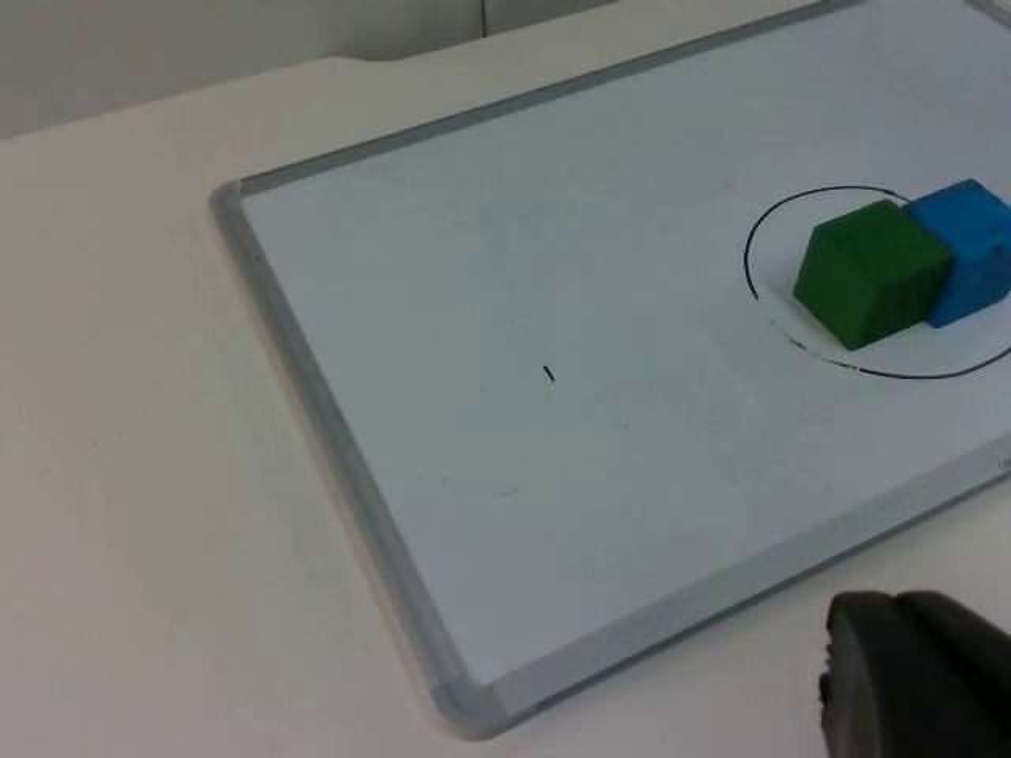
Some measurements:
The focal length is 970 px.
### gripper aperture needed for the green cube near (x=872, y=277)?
0.074 m.

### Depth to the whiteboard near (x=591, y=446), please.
0.477 m.

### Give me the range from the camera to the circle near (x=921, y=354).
0.508 m.

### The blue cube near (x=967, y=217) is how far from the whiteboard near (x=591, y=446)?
0.226 m.

